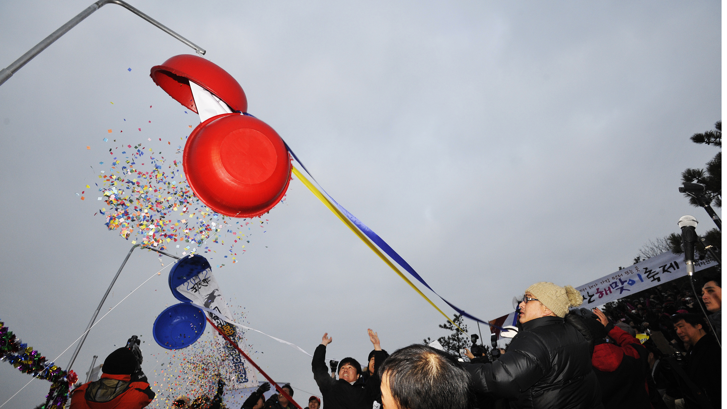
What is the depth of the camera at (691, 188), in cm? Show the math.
Endpoints: (678, 187), (703, 191)
Actual span ≈ 20.3 cm
Apparent span = √((703 − 678)² + (191 − 187)²) = 25 px
Focal length ≈ 340 px
Distance = focal length × actual span / apparent span = 340 × 20.3 / 25 = 276.1 cm
